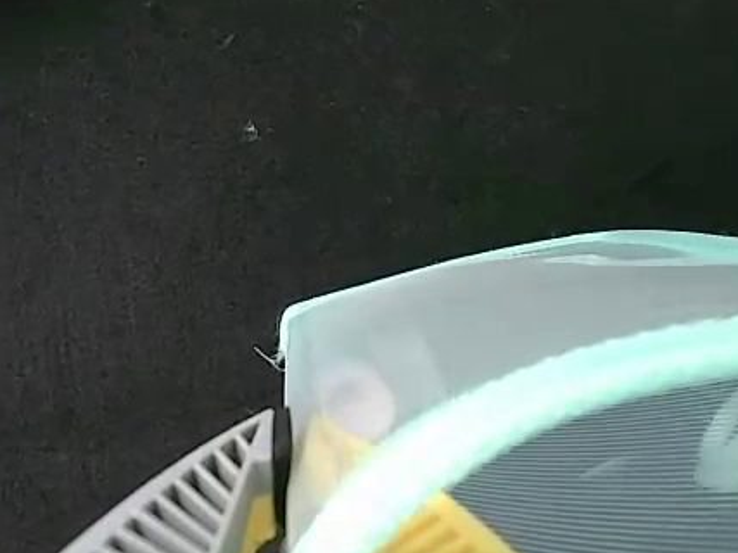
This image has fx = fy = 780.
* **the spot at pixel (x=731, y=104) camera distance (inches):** 10.7
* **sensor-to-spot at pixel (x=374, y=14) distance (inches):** 11.0
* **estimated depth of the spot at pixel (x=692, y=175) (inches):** 10.5
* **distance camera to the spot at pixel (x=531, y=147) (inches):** 10.6
